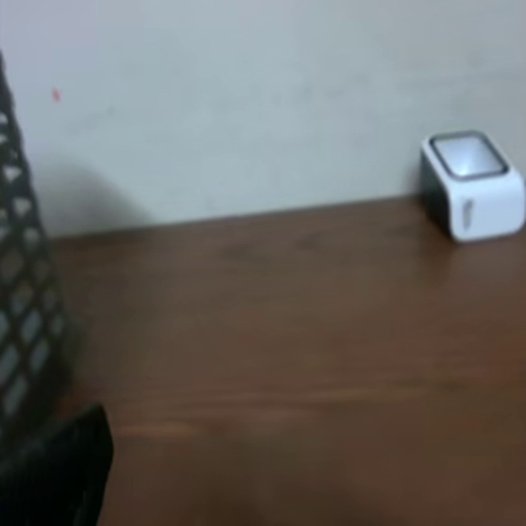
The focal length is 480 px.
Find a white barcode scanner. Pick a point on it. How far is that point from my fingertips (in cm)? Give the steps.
Where the fingertips would meet: pixel (331, 431), depth ≈ 9.5 cm
White barcode scanner: pixel (472, 181), depth ≈ 49.6 cm
Forward = object depth − fingertip depth = 49.6 − 9.5 = 40.1 cm
Right of the fingertips ≈ 14.3 cm
Down from the fingertips ≈ -11.9 cm
Straight-line distance = √(forward² + right² + down²) = √(40.1² + 14.3² + (-11.9)²) = 44.2 cm
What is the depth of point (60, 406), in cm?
34.1
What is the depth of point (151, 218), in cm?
60.0
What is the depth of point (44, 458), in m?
0.076
